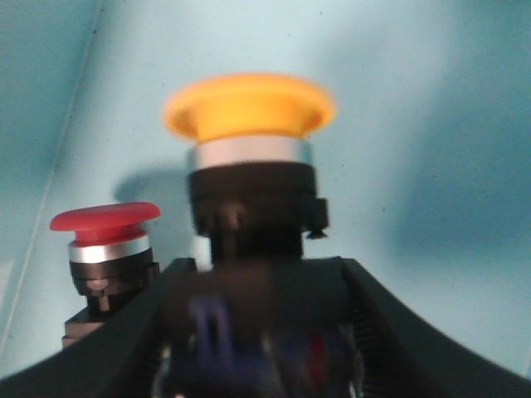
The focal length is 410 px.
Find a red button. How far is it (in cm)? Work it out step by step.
Location: (111, 223)
Opposite edges: (103, 206), (108, 243)
Size in the image = √((108 - 103)² + (243 - 206)²) = 37 px
True size ≈ 1.5 cm
Depth = focal length · true size / size in the image = 410 · 1.5 / 37 = 16.6 cm
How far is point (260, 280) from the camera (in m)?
0.079
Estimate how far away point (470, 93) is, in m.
0.189
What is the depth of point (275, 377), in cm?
7.2
